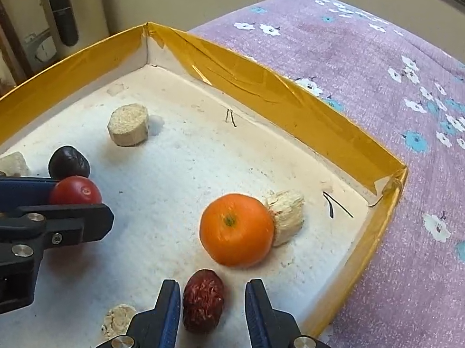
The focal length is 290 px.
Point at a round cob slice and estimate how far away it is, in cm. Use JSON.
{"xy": [127, 125], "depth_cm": 17.5}
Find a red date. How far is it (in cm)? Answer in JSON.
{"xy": [203, 300], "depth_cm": 12.2}
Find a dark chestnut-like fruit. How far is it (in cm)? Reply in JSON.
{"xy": [68, 161], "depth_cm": 15.4}
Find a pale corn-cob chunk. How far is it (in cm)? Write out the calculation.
Position in the image: (285, 210)
Endpoints: (282, 191), (291, 238)
Size in pixels = sqrt((291 - 282)**2 + (238 - 191)**2) = 48 px
Physical size ~ 2.4 cm
Depth = focal length * physical size / size in pixels = 290 * 2.4 / 48 = 14.5 cm
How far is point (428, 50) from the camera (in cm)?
31.5
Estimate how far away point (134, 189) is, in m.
0.17
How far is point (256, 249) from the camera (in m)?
0.13
